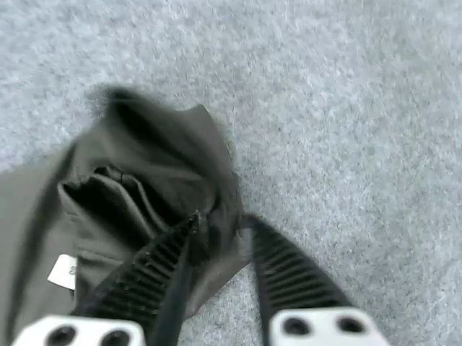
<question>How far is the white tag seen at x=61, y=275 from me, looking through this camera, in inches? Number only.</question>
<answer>7.8</answer>
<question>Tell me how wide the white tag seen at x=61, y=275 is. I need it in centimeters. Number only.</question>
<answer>1.4</answer>
